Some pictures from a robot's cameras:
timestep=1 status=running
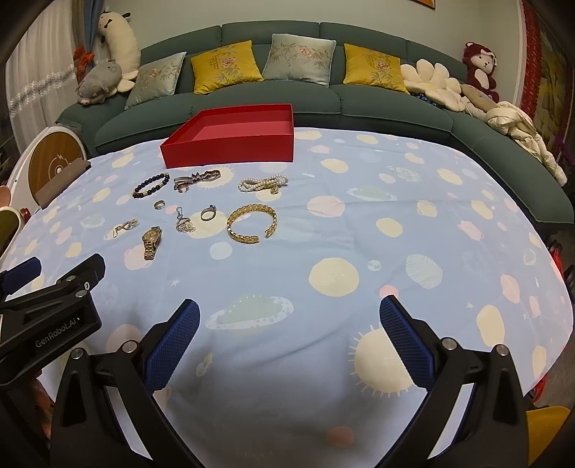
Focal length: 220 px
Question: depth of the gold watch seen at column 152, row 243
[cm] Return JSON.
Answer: {"result_cm": 21.9}

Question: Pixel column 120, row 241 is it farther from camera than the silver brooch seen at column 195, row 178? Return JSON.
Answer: {"result": false}

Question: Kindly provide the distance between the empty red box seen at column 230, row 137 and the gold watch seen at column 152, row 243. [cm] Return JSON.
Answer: {"result_cm": 20.5}

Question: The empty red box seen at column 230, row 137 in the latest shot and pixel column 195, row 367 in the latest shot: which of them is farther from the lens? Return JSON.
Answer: {"result": "empty red box seen at column 230, row 137 in the latest shot"}

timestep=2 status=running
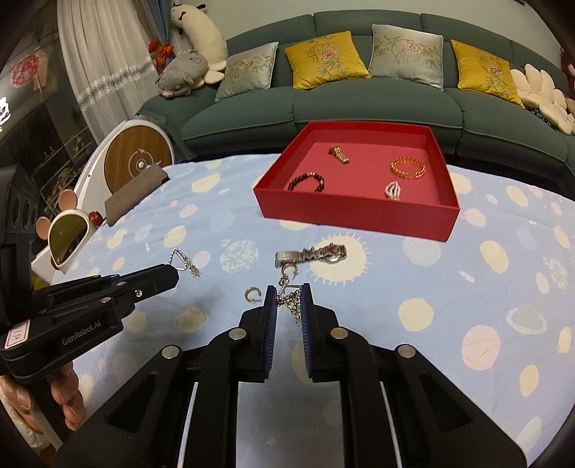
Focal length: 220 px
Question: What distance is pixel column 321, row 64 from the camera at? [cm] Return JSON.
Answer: {"result_cm": 90.7}

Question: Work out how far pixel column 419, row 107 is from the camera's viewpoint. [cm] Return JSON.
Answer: {"result_cm": 61.8}

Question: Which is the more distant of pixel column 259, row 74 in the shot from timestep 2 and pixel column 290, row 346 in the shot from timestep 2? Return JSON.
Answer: {"result": "pixel column 259, row 74 in the shot from timestep 2"}

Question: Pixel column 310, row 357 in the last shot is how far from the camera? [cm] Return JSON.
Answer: {"result_cm": 7.2}

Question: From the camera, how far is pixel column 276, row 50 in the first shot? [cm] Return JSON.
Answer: {"result_cm": 104.1}

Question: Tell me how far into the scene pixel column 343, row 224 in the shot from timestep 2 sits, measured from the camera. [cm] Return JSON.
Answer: {"result_cm": 25.4}

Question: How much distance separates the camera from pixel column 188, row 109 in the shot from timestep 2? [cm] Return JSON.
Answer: {"result_cm": 110.7}

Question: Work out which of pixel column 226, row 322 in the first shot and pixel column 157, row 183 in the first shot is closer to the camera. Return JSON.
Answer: {"result": "pixel column 226, row 322 in the first shot"}

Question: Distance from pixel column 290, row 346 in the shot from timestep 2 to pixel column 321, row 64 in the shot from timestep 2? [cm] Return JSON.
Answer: {"result_cm": 123.7}

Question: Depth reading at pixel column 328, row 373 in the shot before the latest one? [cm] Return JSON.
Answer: {"result_cm": 13.9}

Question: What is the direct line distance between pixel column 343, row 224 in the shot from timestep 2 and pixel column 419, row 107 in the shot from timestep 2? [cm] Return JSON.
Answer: {"result_cm": 72.4}

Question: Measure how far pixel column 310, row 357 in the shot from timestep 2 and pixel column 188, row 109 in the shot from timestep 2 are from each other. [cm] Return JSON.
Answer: {"result_cm": 145.4}

